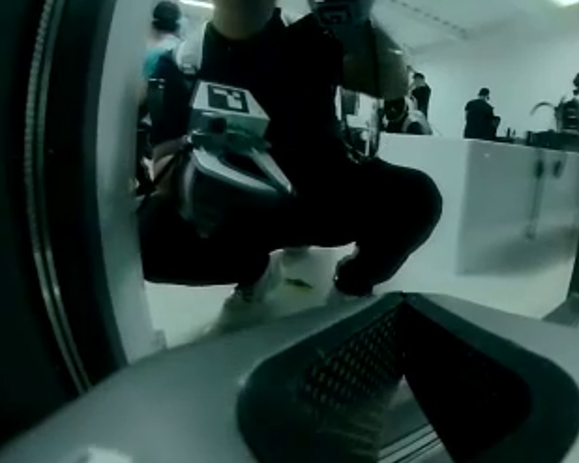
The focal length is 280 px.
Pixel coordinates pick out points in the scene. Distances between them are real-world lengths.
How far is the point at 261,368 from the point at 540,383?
65mm

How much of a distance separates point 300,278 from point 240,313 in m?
0.276

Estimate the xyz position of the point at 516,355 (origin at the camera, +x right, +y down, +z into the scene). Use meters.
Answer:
(0.052, 0.035, 0.056)

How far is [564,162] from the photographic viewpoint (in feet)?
3.474

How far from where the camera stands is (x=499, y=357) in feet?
0.190

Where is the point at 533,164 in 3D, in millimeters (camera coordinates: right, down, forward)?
(1155, -281, 999)

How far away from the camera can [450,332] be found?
0.077 metres

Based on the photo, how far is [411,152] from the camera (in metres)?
1.249

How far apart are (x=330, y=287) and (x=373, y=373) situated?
0.985 meters

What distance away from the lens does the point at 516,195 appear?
1.035 metres

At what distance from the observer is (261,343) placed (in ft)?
0.274

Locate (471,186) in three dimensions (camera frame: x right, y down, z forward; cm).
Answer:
(70.3, -15.5, 95.0)

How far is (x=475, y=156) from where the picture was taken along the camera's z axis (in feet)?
2.968

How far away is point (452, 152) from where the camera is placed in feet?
3.184

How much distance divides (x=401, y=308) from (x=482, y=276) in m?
1.245

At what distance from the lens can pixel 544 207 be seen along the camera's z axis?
112.4 centimetres
